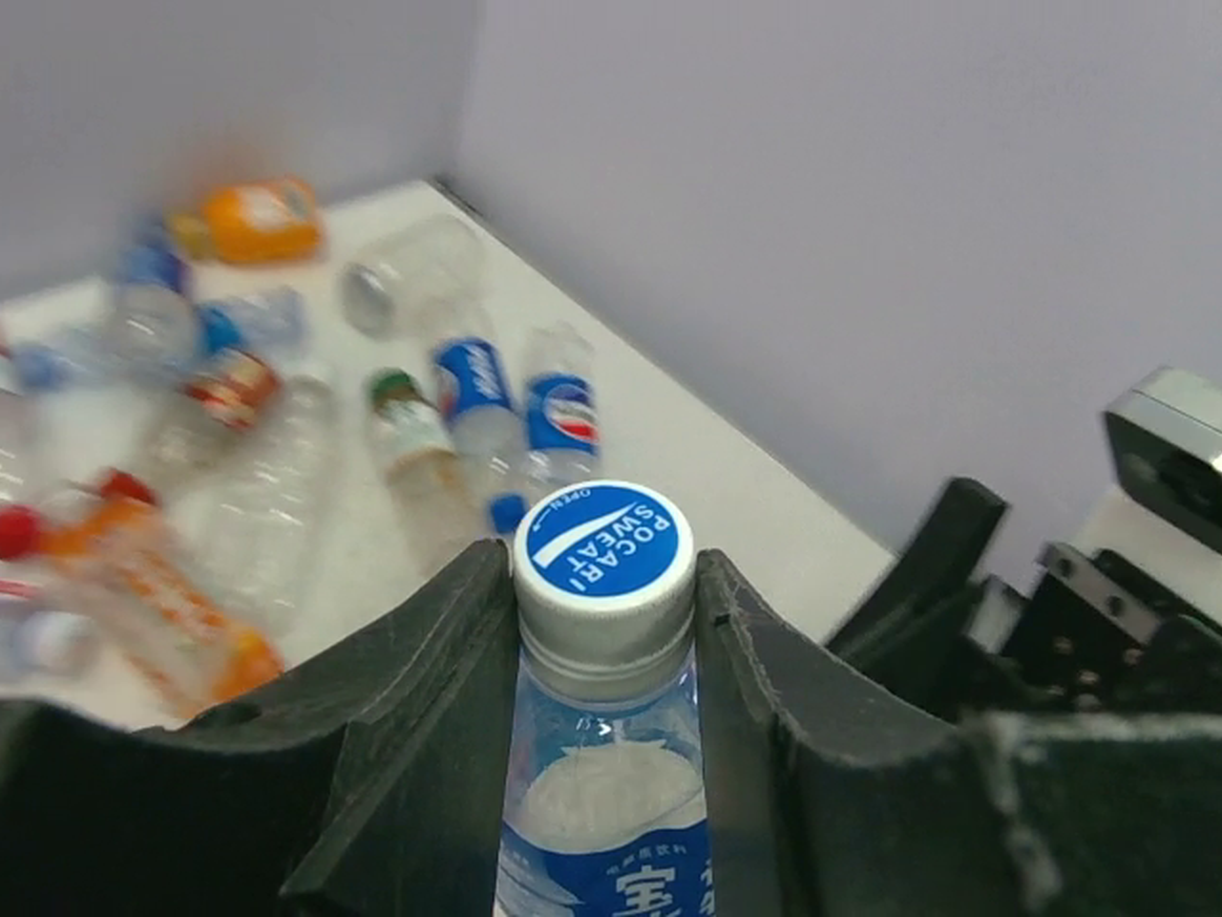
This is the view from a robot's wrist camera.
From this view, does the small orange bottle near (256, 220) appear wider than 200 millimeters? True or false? False.
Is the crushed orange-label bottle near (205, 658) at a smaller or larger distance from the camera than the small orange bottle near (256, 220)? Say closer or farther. closer
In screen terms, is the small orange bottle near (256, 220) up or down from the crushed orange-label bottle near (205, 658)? up
